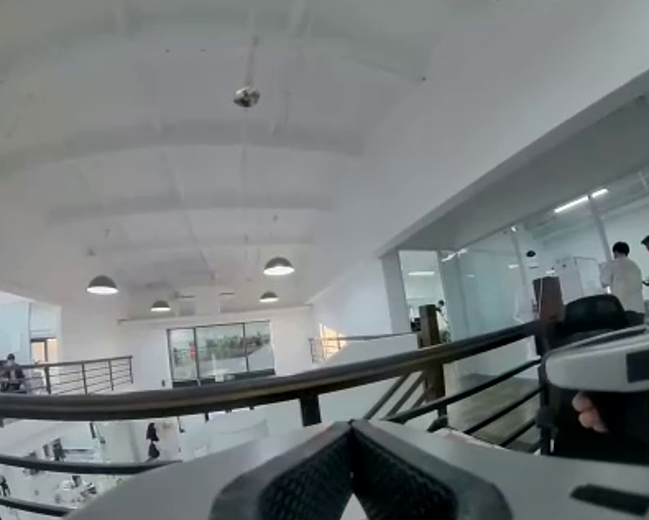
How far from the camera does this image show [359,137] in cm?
348.4

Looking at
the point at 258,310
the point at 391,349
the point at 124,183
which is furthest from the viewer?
the point at 258,310

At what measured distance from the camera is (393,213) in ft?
9.745

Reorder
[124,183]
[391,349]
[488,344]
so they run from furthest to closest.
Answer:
1. [124,183]
2. [391,349]
3. [488,344]

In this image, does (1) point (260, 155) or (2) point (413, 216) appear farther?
(1) point (260, 155)

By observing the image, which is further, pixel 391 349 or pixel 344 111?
pixel 344 111

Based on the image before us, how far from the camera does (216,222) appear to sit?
185.27 inches

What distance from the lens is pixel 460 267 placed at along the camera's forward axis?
4303 mm

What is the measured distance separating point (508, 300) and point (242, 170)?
468.8cm

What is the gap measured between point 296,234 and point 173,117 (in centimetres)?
331.3

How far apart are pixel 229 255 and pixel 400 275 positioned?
13.090 feet

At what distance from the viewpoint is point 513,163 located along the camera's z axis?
1.549 metres

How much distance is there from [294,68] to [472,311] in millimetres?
4490

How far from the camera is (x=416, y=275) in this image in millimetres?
4282

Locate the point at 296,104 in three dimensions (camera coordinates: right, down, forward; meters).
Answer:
(-0.355, -1.895, 2.838)

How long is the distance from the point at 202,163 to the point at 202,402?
366.9 centimetres

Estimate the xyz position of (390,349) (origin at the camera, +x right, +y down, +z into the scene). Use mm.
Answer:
(690, 938, 2429)

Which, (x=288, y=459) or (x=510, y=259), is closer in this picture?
(x=288, y=459)

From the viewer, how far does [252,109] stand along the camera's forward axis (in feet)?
9.219

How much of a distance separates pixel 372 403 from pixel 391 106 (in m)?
3.453

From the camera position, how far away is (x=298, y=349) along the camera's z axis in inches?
230.89

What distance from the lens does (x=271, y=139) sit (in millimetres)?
3305

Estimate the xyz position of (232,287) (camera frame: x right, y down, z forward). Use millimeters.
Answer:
(-2407, 670, 6288)
